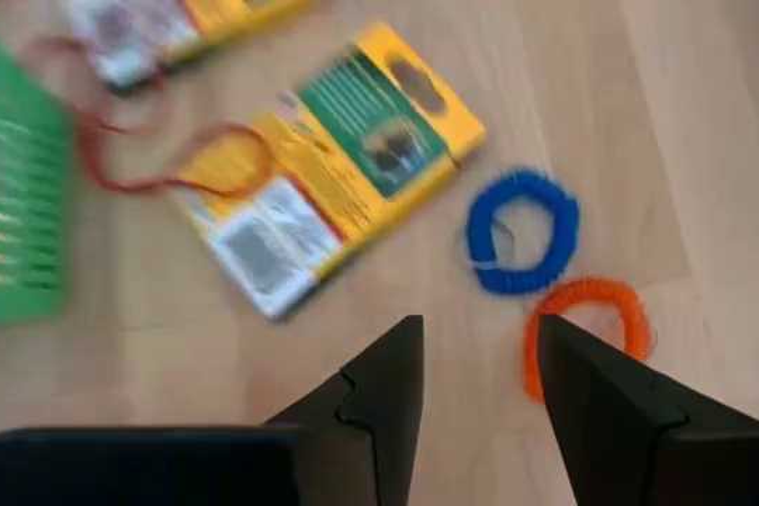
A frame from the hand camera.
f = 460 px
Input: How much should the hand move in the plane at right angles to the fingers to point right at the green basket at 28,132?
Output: Left 164 mm; up 39 mm.
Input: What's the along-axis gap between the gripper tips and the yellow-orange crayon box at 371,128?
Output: About 95 mm.
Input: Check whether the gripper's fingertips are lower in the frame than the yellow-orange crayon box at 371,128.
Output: Yes.
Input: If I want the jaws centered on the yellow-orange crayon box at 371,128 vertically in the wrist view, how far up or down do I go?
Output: Up 39 mm.
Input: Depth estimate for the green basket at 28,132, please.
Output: About 170 mm.
